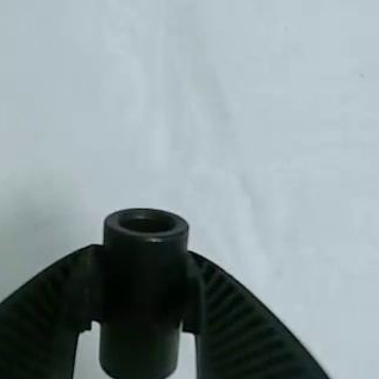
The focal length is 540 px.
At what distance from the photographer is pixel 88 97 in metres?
0.191

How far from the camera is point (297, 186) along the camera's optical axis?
0.183 m

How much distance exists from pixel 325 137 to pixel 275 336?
0.100m

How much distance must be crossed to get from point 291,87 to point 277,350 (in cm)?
11.4

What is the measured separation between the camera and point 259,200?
7.18 inches

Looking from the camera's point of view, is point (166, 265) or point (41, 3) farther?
point (41, 3)

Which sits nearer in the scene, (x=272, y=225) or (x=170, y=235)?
(x=170, y=235)

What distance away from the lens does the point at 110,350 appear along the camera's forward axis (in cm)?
13.1

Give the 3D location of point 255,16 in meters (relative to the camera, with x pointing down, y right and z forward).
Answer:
(-0.062, 0.024, 0.194)

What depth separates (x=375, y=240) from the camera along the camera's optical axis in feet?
0.589

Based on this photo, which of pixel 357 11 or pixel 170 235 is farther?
pixel 357 11

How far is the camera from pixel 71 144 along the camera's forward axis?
0.615ft

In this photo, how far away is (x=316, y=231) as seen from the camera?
0.180 m

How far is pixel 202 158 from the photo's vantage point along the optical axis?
0.185 metres

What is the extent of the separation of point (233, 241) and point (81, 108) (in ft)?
0.233

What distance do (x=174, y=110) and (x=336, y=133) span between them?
0.183ft

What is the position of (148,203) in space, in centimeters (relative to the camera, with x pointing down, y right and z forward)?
(0.5, -1.4, 18.3)

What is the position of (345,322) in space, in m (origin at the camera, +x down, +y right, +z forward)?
(0.042, 0.050, 0.175)

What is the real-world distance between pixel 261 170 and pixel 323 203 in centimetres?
2.3

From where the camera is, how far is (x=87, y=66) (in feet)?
0.633
